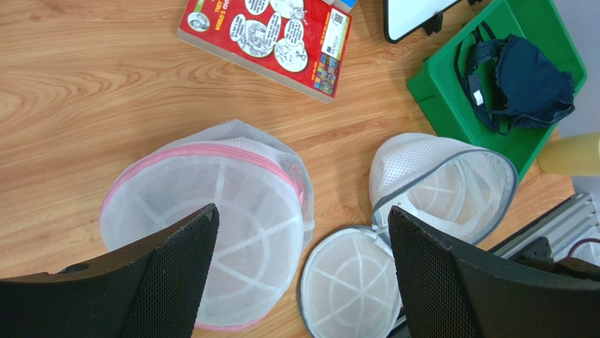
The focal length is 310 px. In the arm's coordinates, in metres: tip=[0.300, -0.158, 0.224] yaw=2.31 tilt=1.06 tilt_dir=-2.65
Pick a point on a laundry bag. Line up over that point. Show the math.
Laundry bag: at (451, 180)
Going straight down, the gripper lands at: (256, 210)
Gap right in the image ≈ 0.266 m
Gap up in the image ≈ 0.042 m
Image right, in the arm's axes = (cos(yaw), sin(yaw)) = (cos(2.31), sin(2.31)) = (-0.674, 0.739)
Image up, in the arm's axes = (-sin(yaw), cos(yaw)) = (-0.739, -0.674)
Move = gap right × image right + gap up × image up = 0.266 × (-0.674, 0.739) + 0.042 × (-0.739, -0.674) = (-0.210, 0.168) m
New position = tip + move = (0.300, -0.158) + (-0.210, 0.168) = (0.090, 0.010) m
Distance to move = √((-0.210)² + 0.168²) = 0.269 m
Already lined up (within 0.02 m)? 0.269 ≥ 0.02, so no
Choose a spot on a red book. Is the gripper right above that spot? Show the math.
Red book: at (271, 31)
Going straight down, the gripper lands at: (256, 210)
Gap right in the image ≈ 0.039 m
Gap up in the image ≈ 0.215 m
Image right, in the arm's axes = (cos(yaw), sin(yaw)) = (cos(2.31), sin(2.31)) = (-0.674, 0.739)
Image up, in the arm's axes = (-sin(yaw), cos(yaw)) = (-0.739, -0.674)
Move = gap right × image right + gap up × image up = 0.039 × (-0.674, 0.739) + 0.215 × (-0.739, -0.674) = (-0.185, -0.116) m
New position = tip + move = (0.300, -0.158) + (-0.185, -0.116) = (0.115, -0.274) m
Distance to move = √((-0.185)² + (-0.116)²) = 0.218 m
Lined up (within 0.02 m)? 0.218 ≥ 0.02, so no
